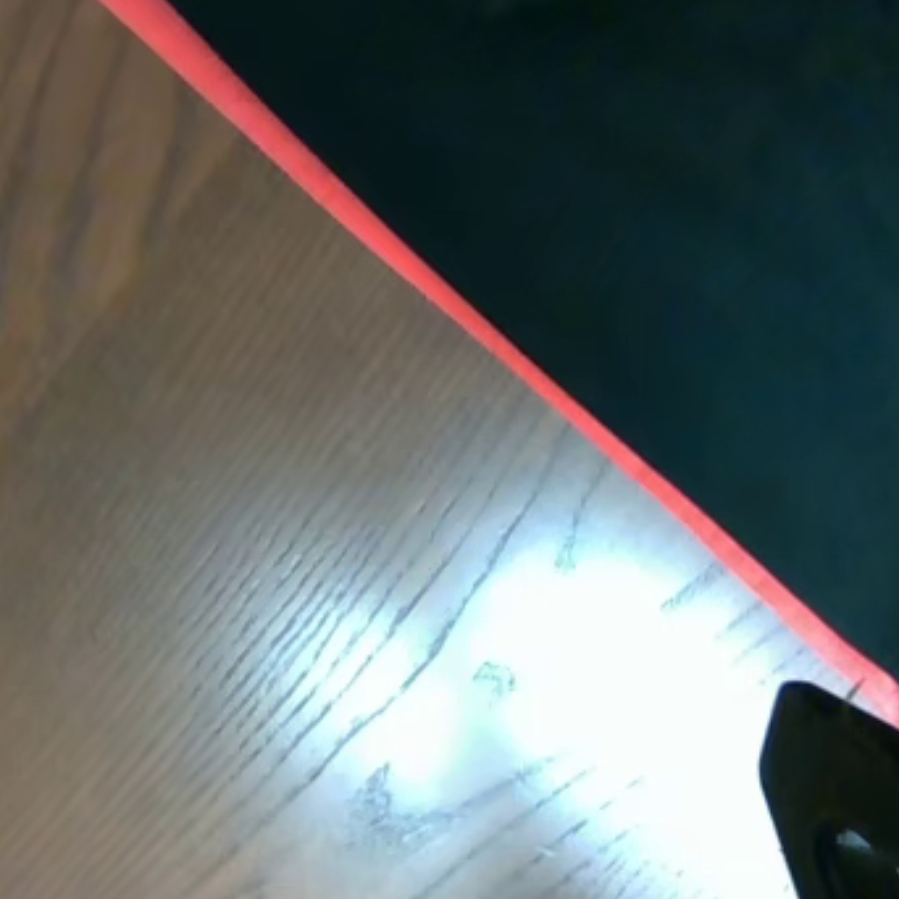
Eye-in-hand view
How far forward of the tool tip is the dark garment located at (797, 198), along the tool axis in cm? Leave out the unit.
19.9
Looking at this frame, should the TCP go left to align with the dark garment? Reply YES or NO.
NO
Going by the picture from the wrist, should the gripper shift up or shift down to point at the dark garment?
up
